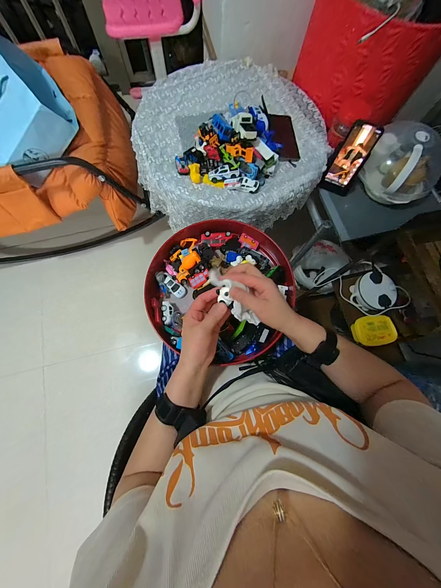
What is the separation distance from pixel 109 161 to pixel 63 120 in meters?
0.158

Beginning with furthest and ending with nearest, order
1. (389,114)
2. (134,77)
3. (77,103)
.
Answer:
1. (134,77)
2. (77,103)
3. (389,114)

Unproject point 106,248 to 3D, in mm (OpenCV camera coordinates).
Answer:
(-606, -242, 1141)

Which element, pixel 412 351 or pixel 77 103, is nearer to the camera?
pixel 412 351

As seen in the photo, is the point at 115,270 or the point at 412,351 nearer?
the point at 412,351

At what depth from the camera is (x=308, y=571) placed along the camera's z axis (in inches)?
6.10

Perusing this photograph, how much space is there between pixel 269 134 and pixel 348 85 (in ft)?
0.915

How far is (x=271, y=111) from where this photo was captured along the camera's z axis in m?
0.683

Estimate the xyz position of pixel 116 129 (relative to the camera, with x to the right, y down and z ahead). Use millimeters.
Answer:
(-433, -685, 897)

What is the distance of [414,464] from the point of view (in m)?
0.209

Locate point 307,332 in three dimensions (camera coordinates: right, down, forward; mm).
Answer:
(142, 62, 353)

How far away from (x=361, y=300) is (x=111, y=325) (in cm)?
113.4

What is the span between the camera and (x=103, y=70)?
1297mm

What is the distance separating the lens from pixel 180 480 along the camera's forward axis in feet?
0.821

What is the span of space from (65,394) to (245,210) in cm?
110.1

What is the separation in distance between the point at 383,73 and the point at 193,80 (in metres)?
0.552

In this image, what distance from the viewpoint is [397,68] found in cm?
58.1

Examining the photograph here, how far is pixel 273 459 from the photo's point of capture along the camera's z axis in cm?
23.3

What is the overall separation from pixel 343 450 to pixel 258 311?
19.4cm

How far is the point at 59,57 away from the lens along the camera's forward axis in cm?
83.2

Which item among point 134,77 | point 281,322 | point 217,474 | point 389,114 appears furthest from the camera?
point 134,77

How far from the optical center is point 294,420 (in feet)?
0.966

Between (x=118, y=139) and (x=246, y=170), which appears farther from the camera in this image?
(x=118, y=139)
